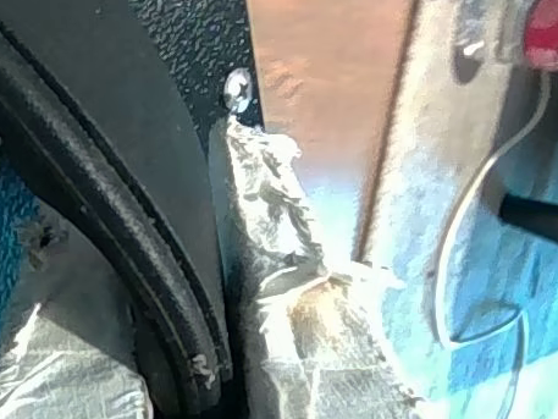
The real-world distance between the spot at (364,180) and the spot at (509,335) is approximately 39.1 cm.
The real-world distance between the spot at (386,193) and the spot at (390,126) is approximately 5.9 cm.
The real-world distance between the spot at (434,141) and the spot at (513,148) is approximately 15.1 cm.
